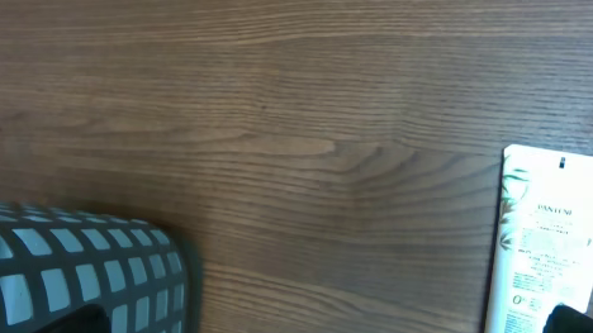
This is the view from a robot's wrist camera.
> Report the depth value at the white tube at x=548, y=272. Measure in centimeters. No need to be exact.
Roughly 26 cm from the viewpoint.
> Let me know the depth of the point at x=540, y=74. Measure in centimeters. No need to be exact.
About 29 cm from the camera.
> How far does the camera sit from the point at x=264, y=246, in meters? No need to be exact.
The depth is 0.36 m.
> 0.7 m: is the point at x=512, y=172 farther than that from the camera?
No
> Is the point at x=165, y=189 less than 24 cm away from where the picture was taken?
No
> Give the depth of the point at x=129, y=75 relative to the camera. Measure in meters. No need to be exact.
I'd estimate 0.43 m.
